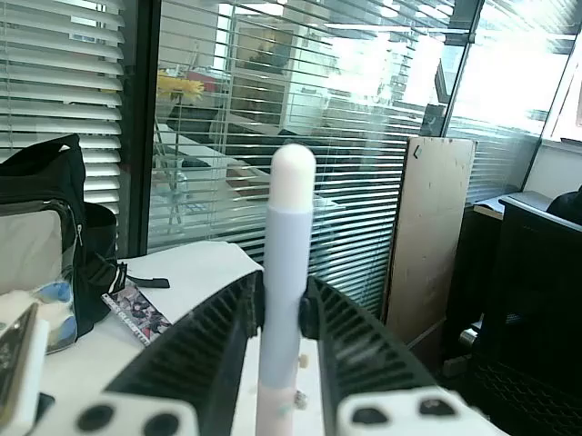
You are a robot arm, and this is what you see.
Looking through the camera, point (x=83, y=107) is about 62 cm away.
The depth of point (x=343, y=101) is 101 cm.
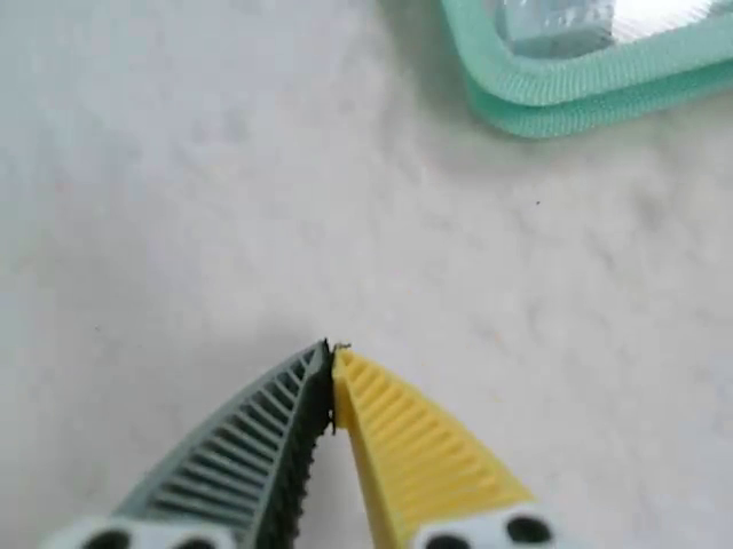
Looking through the camera, point (x=361, y=78) is about 18 cm away.
The depth of point (x=455, y=80) is 18 cm.
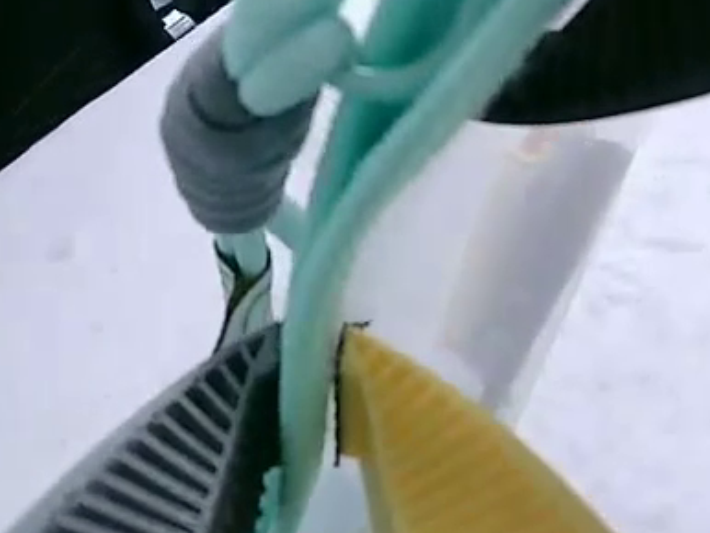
Looking through the camera, point (x=78, y=438) is about 35 cm away.
The depth of point (x=653, y=131) is 34 cm.
